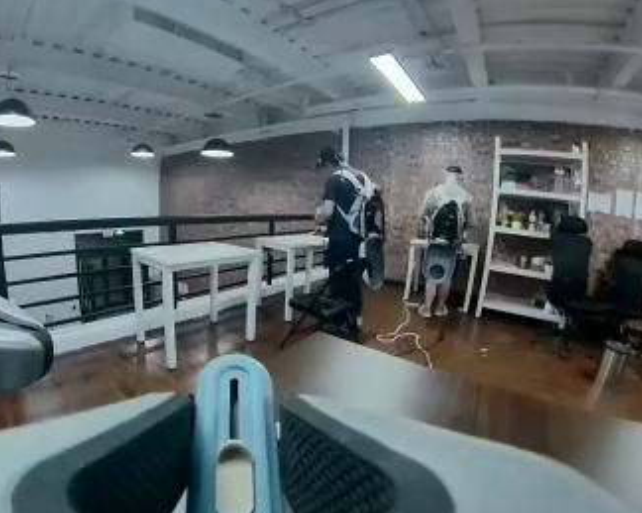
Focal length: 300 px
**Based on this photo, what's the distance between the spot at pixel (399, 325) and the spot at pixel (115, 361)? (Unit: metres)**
2.56

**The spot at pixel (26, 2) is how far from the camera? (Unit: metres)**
1.26

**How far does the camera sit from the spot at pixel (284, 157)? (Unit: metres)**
5.05

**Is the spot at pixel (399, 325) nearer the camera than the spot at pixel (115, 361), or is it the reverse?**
spot at pixel (115, 361)

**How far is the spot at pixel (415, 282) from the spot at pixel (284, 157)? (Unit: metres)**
2.93

